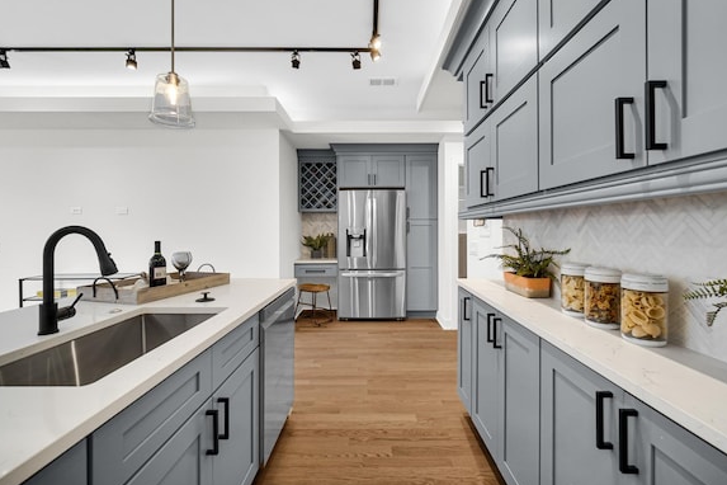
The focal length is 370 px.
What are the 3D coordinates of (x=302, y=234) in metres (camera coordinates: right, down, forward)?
(-0.93, -0.13, 5.75)

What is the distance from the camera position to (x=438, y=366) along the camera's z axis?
342 centimetres

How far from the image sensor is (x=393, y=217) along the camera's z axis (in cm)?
499

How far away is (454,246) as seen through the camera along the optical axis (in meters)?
4.67

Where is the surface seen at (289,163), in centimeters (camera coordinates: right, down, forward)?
(-99, -108, 503)

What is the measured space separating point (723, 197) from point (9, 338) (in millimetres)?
2144

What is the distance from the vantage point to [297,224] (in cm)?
552

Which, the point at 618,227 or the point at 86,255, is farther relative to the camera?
the point at 86,255

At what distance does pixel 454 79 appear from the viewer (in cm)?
310

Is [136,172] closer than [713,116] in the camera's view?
No

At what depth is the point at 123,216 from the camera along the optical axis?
4.52 m

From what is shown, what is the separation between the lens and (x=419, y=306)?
17.1ft

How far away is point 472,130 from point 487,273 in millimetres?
2141

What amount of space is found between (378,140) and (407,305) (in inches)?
90.5

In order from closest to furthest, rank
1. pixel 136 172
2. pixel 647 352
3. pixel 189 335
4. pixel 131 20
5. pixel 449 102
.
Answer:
pixel 647 352, pixel 189 335, pixel 131 20, pixel 449 102, pixel 136 172

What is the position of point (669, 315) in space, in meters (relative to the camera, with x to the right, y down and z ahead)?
(0.99, 0.24, 1.17)

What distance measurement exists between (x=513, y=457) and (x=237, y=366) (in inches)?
48.6

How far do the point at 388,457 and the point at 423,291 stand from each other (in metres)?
3.21

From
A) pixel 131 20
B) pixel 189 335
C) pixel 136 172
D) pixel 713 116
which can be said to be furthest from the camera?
pixel 136 172

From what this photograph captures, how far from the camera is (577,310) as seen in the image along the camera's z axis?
147cm

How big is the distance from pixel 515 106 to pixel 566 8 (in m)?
0.47

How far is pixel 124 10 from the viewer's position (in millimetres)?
2753

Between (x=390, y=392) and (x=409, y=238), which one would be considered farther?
(x=409, y=238)
